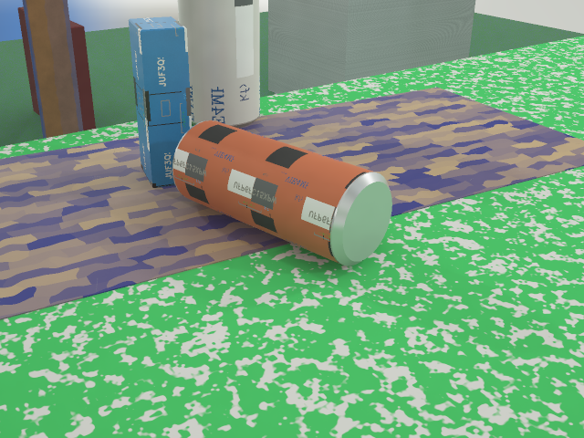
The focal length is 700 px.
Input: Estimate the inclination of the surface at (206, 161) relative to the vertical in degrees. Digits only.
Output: 30
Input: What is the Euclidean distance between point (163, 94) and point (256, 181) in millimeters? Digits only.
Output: 107
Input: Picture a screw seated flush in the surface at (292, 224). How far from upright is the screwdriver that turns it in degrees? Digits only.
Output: 85
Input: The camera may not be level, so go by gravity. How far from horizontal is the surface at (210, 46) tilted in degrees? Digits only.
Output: 90
